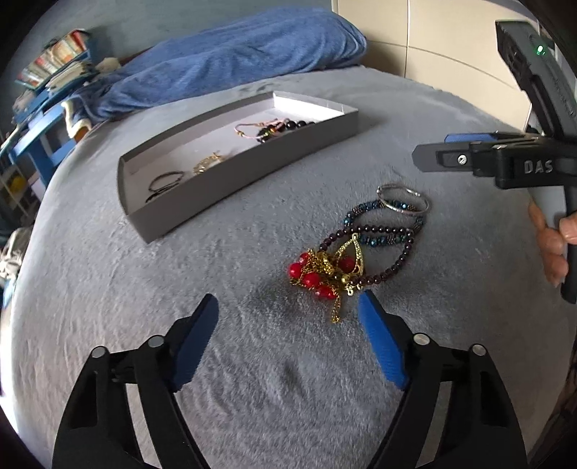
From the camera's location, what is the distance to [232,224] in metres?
0.18

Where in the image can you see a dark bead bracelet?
(390, 253)

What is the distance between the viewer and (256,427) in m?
0.08

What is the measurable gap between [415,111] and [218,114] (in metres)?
0.40

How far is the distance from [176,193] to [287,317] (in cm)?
12.5

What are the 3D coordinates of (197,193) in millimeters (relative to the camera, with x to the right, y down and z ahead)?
(-77, -38, 172)

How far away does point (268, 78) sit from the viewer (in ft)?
2.36

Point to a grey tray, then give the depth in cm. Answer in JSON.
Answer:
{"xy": [252, 169], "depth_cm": 19.8}

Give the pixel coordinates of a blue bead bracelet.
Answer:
(382, 219)

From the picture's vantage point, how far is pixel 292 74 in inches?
28.49

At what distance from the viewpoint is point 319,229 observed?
166mm

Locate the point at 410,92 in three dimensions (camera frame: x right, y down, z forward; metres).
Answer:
(0.370, -0.443, 0.489)

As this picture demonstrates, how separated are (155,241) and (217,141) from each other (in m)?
0.19

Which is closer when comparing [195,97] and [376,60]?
[195,97]

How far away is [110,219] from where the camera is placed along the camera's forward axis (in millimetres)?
199

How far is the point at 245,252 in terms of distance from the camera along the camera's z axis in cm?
15.6

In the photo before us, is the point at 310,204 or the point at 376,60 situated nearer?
the point at 310,204

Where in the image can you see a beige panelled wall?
(433, 36)

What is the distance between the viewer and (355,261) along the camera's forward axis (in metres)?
0.14

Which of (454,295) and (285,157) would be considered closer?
(454,295)

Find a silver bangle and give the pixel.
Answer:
[402,198]

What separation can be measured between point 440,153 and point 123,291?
24.9 cm
